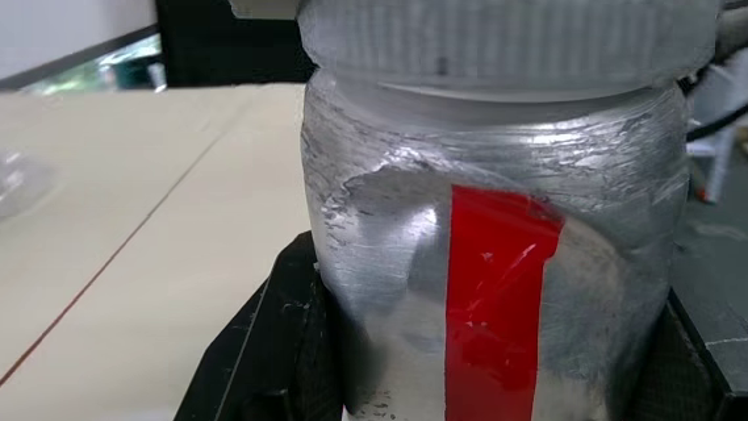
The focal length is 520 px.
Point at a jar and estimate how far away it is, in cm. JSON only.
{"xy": [493, 312], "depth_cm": 5.9}
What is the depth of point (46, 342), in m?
0.29
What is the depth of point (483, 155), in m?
0.06
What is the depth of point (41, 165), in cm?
48.7
